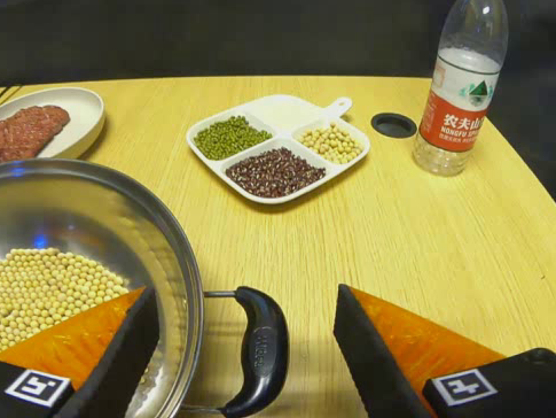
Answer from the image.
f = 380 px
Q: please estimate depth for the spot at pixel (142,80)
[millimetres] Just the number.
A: 528
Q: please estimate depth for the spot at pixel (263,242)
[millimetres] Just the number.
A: 293
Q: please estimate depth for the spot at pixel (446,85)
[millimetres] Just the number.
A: 281
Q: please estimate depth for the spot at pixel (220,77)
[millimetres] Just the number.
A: 540
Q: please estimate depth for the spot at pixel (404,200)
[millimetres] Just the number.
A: 323
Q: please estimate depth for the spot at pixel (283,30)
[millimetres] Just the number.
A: 491
